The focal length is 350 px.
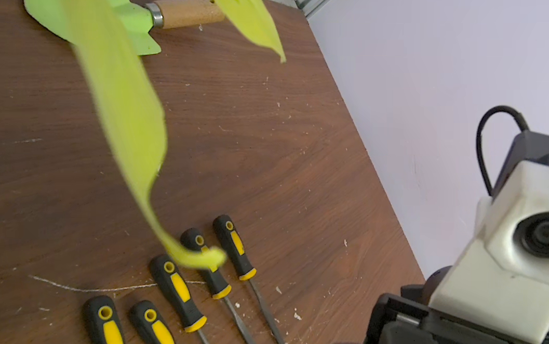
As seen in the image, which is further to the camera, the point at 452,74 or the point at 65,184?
the point at 452,74

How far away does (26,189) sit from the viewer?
0.260 meters

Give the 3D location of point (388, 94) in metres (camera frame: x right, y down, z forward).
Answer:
(0.226, -0.137, 0.678)

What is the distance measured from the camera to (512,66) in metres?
0.557

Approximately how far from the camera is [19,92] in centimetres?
28.7

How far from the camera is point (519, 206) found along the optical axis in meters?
0.102

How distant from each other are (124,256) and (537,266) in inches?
10.53

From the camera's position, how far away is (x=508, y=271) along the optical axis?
0.120m

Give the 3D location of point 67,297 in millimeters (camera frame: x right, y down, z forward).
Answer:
(-130, 78, 244)

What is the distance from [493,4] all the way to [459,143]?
0.705ft

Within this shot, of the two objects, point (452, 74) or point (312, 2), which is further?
point (312, 2)

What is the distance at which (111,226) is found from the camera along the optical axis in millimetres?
284

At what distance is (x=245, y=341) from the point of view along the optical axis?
0.312 metres

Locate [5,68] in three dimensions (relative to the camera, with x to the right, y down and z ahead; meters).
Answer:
(-0.177, -0.061, 0.288)

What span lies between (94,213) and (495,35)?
24.67 inches

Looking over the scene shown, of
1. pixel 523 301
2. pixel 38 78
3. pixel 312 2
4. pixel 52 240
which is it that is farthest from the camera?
pixel 312 2

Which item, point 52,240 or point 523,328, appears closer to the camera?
point 523,328

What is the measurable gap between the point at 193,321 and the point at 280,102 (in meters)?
0.322

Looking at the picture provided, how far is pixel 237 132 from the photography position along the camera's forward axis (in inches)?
16.83

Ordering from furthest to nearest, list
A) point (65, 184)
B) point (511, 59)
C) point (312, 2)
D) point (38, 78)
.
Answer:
point (312, 2) > point (511, 59) > point (38, 78) > point (65, 184)

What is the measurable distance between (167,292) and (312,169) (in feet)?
0.940

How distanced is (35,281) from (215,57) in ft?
0.983

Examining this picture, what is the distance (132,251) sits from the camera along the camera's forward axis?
28.6cm
